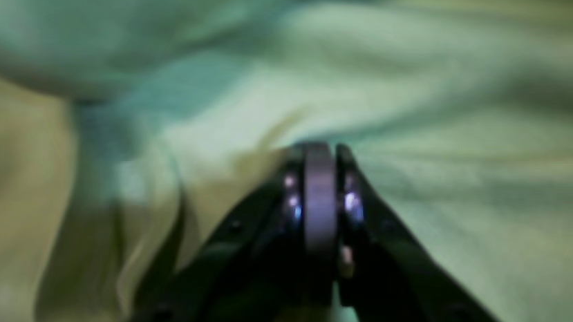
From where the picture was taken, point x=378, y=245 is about 79 millimetres away.
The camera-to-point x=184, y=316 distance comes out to 63 millimetres.
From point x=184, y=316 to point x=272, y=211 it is 37 millimetres.
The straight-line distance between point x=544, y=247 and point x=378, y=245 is 74 millimetres.
